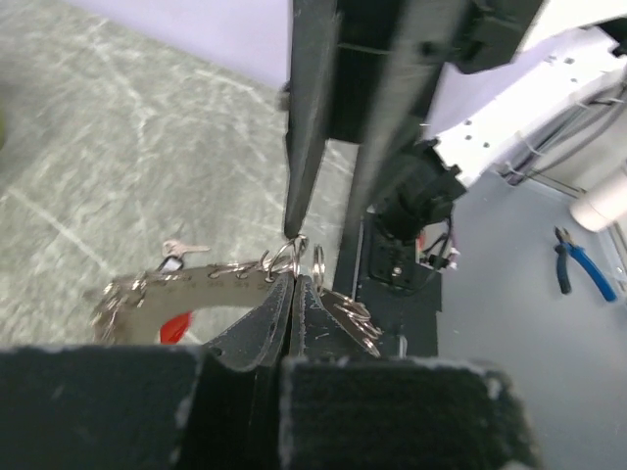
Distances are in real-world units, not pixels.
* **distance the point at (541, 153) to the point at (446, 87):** 8.7 inches.
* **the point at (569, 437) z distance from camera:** 18.8 inches.
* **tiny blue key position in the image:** Tiny blue key not visible.
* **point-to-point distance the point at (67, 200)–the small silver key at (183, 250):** 5.7 inches.
